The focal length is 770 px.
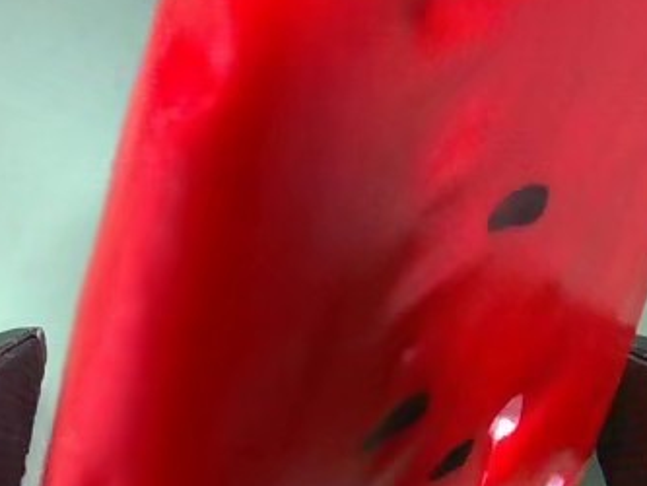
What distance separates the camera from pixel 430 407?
2.95 inches

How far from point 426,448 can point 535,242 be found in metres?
0.02

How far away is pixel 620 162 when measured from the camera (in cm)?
9.5

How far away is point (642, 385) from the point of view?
83 mm

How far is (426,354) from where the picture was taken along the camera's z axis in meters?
0.07

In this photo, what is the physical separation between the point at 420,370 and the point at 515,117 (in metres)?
0.03

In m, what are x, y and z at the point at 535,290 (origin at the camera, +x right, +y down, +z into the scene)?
(0.021, 0.005, 0.081)

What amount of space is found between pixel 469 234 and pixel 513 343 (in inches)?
0.51

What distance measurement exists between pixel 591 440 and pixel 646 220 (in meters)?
0.03

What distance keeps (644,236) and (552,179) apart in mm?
23

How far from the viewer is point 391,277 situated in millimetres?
70

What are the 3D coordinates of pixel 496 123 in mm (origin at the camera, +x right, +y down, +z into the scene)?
(16, -11, 75)

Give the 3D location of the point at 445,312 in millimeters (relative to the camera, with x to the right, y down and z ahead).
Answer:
(11, 7, 74)

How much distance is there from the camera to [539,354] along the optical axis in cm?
8.1

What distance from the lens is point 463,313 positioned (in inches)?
2.94

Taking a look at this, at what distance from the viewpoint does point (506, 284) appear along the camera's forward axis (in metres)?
0.08

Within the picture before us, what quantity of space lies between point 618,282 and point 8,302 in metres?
0.09

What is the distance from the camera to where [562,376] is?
8.3 cm
